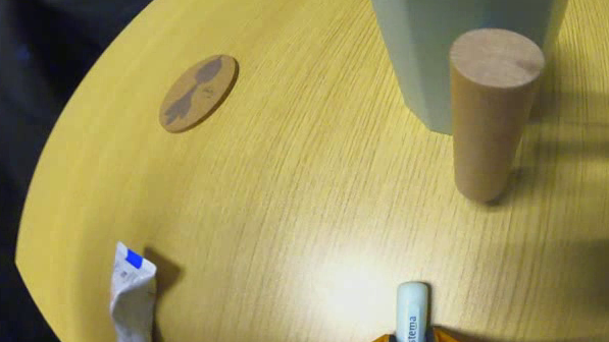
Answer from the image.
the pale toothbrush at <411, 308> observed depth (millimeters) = 124
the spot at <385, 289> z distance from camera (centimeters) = 14.1
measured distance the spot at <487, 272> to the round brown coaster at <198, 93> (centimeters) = 25.7
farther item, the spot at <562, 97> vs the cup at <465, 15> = spot at <562, 97>
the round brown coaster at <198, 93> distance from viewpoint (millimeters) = 264
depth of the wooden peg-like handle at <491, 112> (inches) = 2.7
